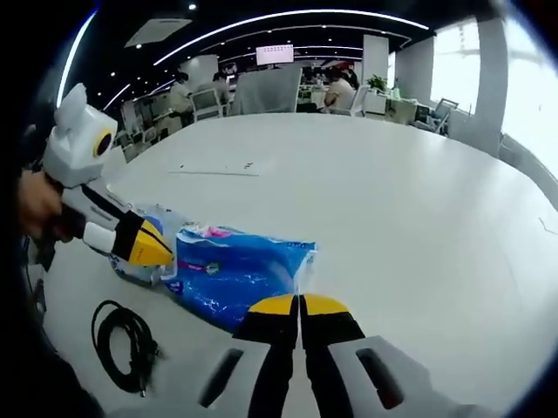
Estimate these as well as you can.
<question>Which sits closer to the camera, point (272,292) or point (449,253), in this frame?</question>
<answer>Point (272,292), by the look of it.</answer>
<question>Please tell me the depth of point (176,139) as seen from the camera.</question>
<answer>Approximately 672 mm.</answer>
<question>Where along the depth axis is point (356,129), counting from the camera?</question>
<answer>583 mm or so.</answer>
<question>In terms of distance to the camera, which is greater: point (279,142) or point (442,267)?</question>
<answer>Point (279,142), I'd say.</answer>
<question>Is distance camera to point (343,198) smaller than 200 mm? (Y/N)</question>
<answer>N.</answer>
<question>What's the as-the-crow-flies distance from point (343,198) to point (272,292)?</question>
<answer>Straight line: 187 mm.</answer>
